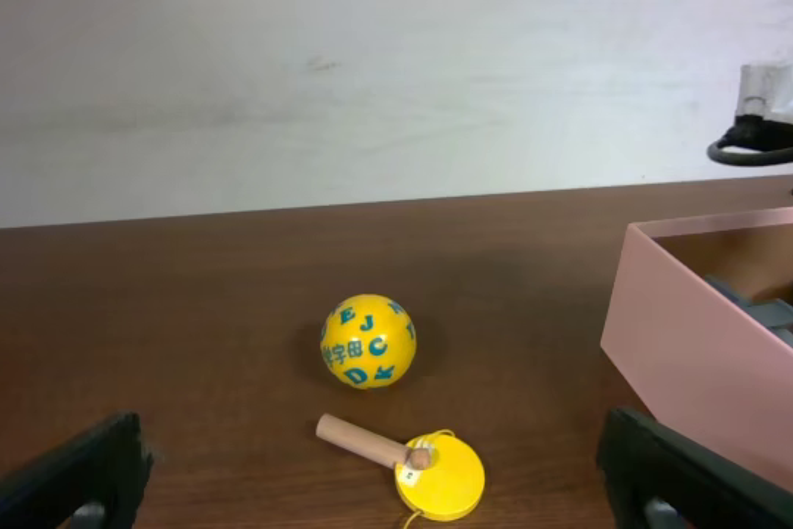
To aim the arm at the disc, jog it 0.035 m to the right and 0.149 m down.
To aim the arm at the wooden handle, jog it 0.006 m to the right and 0.146 m down.
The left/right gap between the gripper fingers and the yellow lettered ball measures 0.005 m to the left.
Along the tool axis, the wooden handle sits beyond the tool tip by 0.128 m.
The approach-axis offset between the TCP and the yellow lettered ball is 0.181 m.
